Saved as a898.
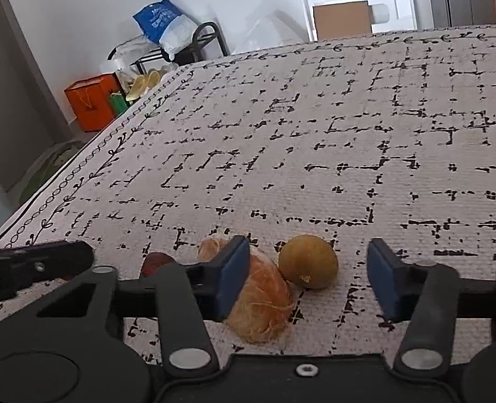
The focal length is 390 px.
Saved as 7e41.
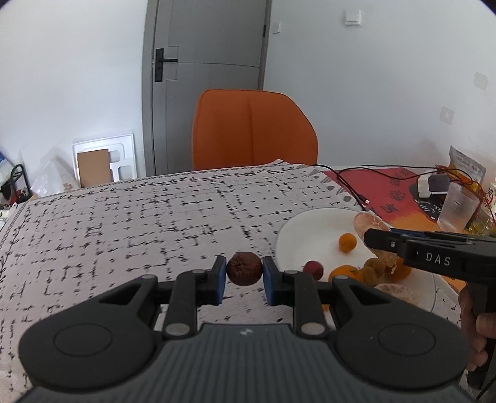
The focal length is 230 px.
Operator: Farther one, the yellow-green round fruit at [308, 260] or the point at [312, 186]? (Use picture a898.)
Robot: The point at [312, 186].
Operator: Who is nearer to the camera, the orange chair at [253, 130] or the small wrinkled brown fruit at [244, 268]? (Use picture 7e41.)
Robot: The small wrinkled brown fruit.
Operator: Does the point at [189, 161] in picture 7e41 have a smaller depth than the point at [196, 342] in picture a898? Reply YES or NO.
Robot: NO.
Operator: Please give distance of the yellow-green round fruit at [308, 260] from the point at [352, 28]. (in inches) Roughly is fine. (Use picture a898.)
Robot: 61 inches.
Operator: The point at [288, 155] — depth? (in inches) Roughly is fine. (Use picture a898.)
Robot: 10 inches.
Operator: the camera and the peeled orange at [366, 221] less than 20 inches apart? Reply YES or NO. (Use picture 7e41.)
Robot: YES.
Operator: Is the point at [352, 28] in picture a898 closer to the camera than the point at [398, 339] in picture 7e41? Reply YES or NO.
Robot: NO.
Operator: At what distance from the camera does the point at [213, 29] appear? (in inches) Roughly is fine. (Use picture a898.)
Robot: 70 inches.
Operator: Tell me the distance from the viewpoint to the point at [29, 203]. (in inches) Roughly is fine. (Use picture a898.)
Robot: 14 inches.
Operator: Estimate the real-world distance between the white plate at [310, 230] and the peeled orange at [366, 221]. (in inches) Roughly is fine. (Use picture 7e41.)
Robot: 3 inches.
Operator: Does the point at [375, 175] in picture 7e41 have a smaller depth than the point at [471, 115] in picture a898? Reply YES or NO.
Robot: NO.
